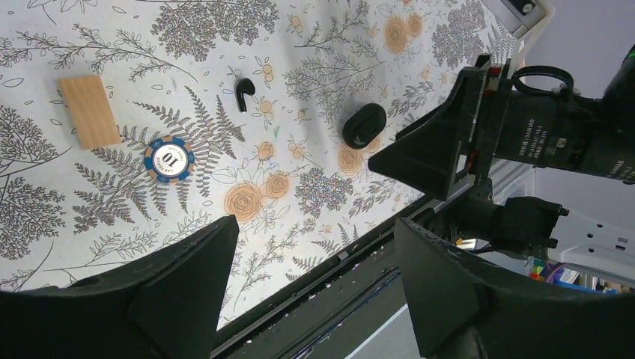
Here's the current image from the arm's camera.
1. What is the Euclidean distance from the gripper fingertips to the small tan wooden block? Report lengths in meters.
0.200 m.
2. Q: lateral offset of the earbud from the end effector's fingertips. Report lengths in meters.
Left by 0.066 m.
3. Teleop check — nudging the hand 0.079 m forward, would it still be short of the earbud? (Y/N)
Y.
